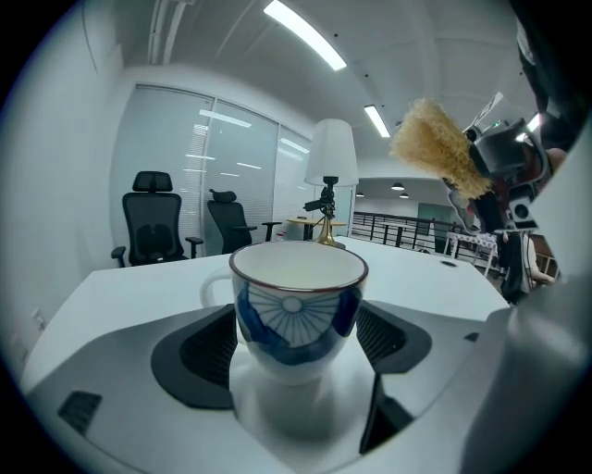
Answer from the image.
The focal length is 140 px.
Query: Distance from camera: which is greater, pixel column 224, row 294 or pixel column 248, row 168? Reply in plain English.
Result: Pixel column 248, row 168 is further away.
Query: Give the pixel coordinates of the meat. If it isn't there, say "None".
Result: None
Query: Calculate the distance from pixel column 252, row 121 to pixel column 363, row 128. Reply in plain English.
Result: About 3.19m apart.
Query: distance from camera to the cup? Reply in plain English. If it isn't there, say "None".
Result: Depth: 0.05m.
